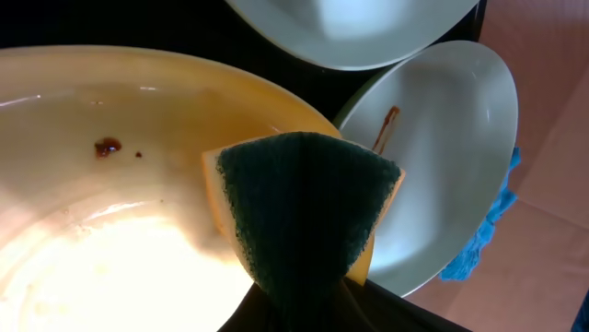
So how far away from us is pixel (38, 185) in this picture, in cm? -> 8.9 centimetres
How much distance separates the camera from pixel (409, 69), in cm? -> 16.6 centimetres
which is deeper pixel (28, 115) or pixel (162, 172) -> pixel (162, 172)
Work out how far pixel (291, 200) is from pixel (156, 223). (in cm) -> 6.7 centimetres
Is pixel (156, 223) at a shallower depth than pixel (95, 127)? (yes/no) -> no
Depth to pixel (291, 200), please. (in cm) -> 6.9 centimetres
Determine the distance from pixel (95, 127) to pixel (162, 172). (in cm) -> 2.4 centimetres
